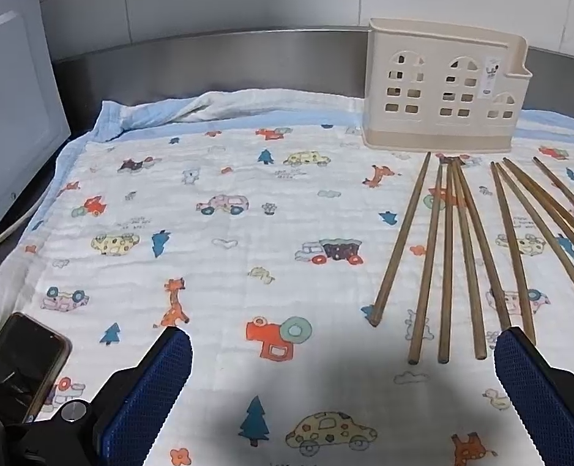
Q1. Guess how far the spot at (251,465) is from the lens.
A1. 0.186 meters.

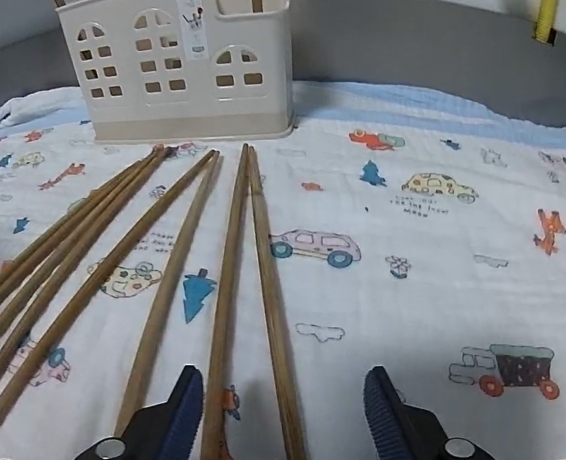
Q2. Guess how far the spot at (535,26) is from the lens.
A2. 0.309 meters.

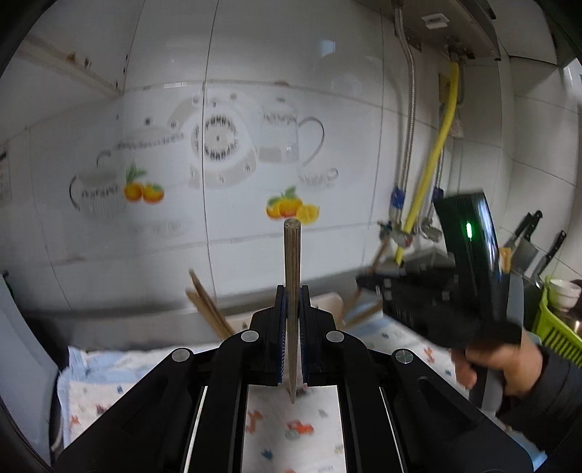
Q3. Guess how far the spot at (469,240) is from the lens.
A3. 0.109 meters.

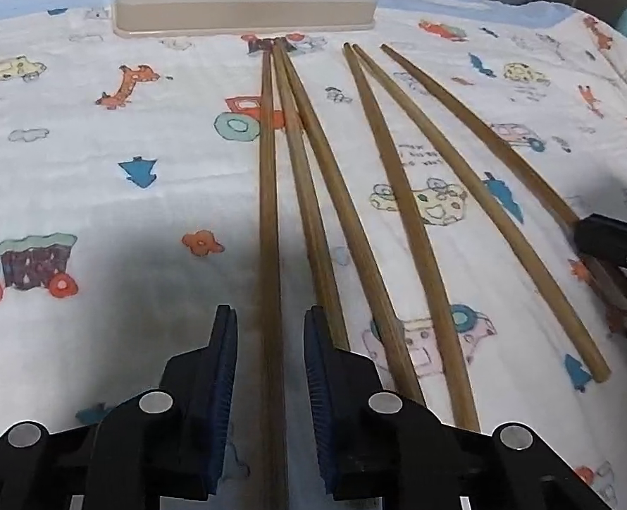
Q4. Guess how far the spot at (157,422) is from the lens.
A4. 0.074 meters.

